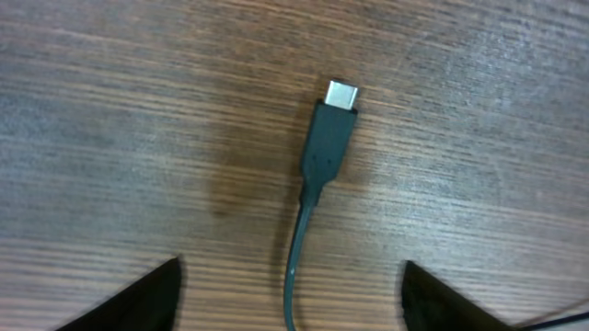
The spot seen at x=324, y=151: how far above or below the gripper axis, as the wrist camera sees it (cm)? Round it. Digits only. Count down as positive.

-4

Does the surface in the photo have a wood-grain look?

Yes, it has a streaky brown wood-grain look.

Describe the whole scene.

A black cable with a silver metal connector tip lies on a brown wood-grain surface. Two blurry dark gripper fingers reach in from the bottom edge, on either side of the cable. Part of another thin dark strand is visible in the lower right corner.

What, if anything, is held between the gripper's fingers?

The gripper isn't holding anything.

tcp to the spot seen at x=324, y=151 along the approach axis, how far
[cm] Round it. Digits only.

1

